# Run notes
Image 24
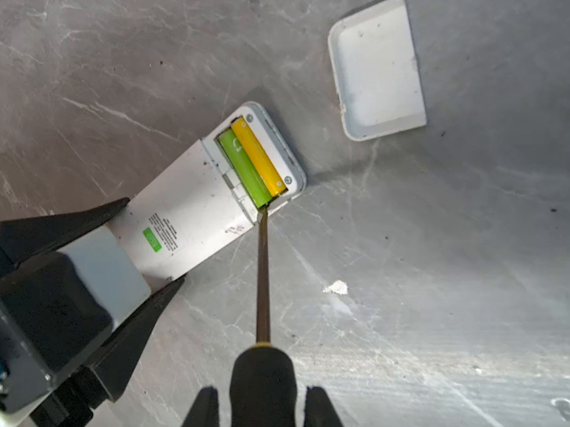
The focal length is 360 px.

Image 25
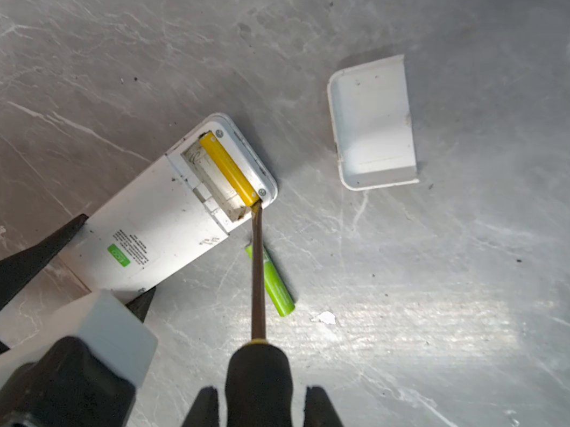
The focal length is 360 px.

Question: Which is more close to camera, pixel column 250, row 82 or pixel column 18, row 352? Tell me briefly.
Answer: Pixel column 18, row 352 is nearer the lens.

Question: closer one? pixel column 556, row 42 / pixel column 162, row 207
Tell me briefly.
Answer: Closer: pixel column 556, row 42

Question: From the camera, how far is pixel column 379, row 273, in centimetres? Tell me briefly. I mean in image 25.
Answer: Approximately 20.0 cm.

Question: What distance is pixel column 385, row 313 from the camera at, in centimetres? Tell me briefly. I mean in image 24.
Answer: Somewhere near 18.9 cm.

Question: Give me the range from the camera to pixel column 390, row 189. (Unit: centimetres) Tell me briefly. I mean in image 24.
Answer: About 18.2 cm from the camera.

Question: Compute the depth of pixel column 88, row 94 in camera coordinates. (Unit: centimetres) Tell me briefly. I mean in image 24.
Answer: 26.4 cm or so.

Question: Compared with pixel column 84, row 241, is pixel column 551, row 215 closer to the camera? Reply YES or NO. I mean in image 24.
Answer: NO

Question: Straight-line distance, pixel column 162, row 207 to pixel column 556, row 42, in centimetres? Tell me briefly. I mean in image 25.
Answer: They're about 20.0 cm apart.

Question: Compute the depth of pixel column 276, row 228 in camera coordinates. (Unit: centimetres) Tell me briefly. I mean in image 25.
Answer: Roughly 20.9 cm from the viewpoint.

